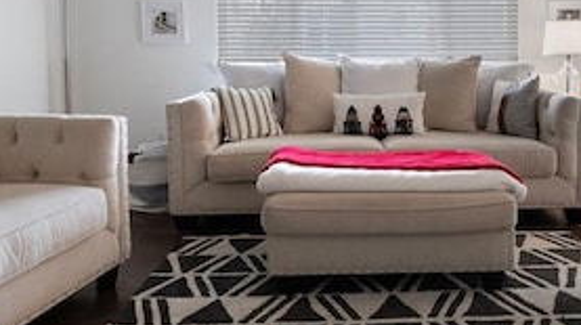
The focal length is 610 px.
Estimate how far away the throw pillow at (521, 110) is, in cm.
349.6
